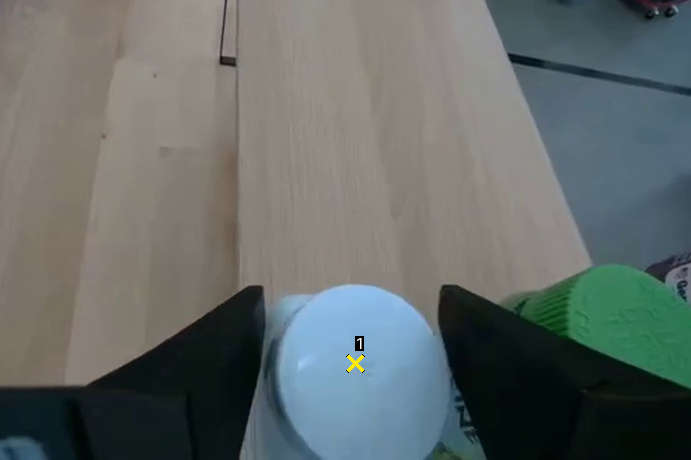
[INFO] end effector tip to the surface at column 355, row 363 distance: 2.4 cm
